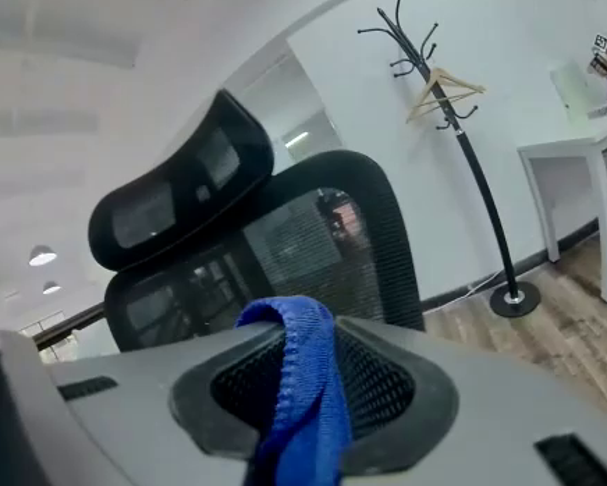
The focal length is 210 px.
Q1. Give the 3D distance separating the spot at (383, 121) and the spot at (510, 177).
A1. About 81.7 centimeters apart.

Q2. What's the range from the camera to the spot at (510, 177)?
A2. 84.5 centimeters.

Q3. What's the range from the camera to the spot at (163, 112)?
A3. 164.8 centimeters or so.

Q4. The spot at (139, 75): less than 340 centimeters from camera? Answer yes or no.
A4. yes

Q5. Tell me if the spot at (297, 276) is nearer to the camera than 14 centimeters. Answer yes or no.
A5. no

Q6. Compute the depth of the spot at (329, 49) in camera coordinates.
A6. The depth is 100.4 centimeters.

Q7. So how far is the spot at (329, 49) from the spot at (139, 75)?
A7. 230.1 centimeters or so.

